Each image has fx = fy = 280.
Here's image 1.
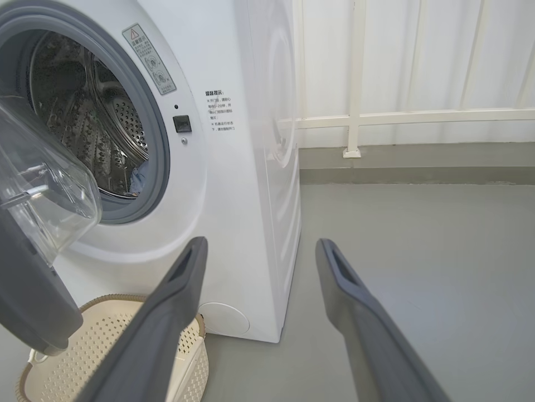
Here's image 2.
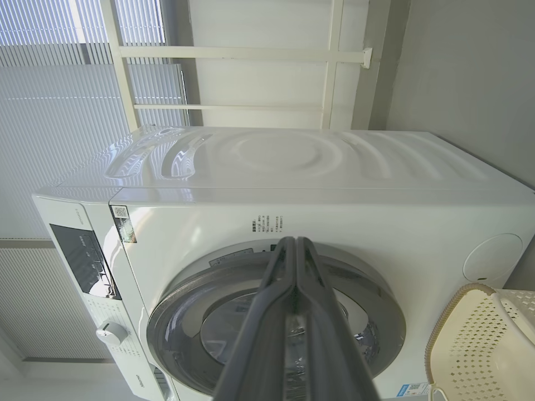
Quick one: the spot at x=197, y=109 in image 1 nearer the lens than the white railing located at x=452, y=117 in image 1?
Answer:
Yes
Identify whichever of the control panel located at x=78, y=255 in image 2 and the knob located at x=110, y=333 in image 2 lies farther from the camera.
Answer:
The knob
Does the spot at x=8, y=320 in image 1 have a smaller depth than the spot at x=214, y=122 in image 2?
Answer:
Yes
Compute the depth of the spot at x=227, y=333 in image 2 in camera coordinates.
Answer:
Roughly 506 millimeters
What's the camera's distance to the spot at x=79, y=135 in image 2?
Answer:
Roughly 1164 millimeters
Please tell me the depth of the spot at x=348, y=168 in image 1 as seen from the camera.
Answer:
Roughly 1020 millimeters
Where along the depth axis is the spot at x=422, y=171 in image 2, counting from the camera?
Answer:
Roughly 466 millimeters
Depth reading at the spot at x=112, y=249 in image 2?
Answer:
Roughly 423 millimeters
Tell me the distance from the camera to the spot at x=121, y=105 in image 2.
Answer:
Roughly 1105 millimeters
